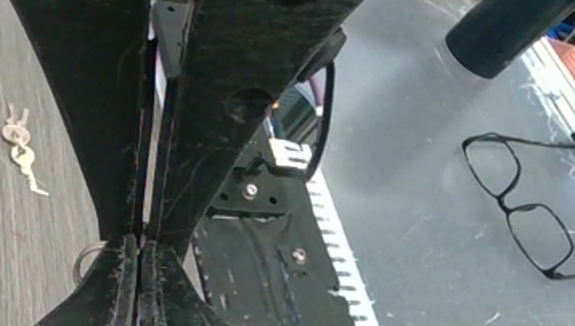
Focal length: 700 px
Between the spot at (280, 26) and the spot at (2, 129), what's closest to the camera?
the spot at (280, 26)
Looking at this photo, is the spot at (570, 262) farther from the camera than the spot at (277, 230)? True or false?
true
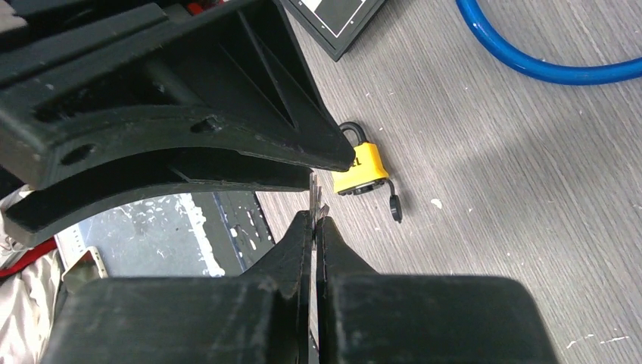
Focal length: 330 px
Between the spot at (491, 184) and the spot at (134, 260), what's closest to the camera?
the spot at (491, 184)
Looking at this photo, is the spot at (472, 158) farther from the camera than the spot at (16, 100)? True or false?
true
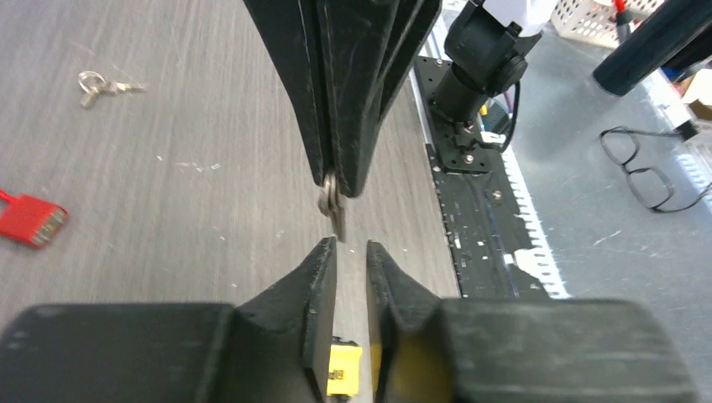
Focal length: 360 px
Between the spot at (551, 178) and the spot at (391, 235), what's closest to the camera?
the spot at (391, 235)
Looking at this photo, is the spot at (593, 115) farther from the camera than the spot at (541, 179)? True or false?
true
